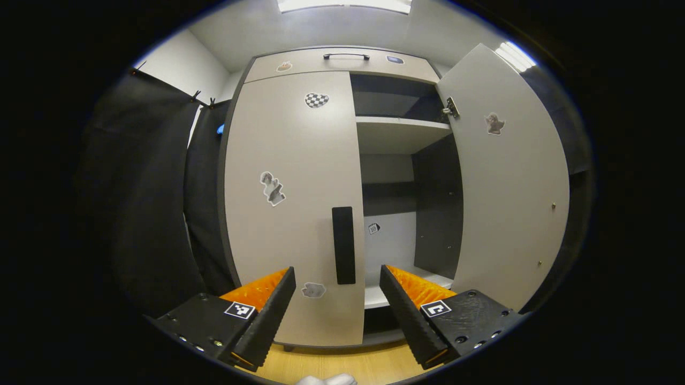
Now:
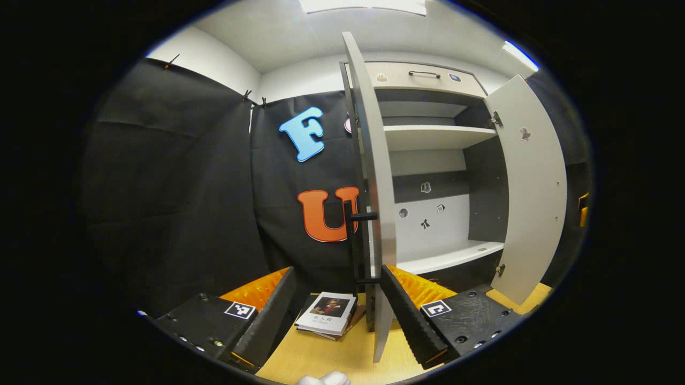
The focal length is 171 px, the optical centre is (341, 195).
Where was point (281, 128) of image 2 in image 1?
[219, 130]
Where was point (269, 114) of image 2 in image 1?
[213, 115]
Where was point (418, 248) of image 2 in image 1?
hidden
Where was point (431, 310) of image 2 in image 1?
on the gripper
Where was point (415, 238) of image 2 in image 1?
hidden
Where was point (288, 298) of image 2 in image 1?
on the gripper
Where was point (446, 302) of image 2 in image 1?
on the gripper
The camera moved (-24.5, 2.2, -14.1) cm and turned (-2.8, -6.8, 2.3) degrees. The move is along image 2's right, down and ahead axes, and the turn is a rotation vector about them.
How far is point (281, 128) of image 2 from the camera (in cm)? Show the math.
Match in image 1: (219, 130)
Lens distortion: too large to triangulate
Depth ≈ 87.3 cm
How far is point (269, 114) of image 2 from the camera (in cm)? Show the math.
Match in image 1: (213, 115)
Lens distortion: too large to triangulate
Depth ≈ 88.0 cm
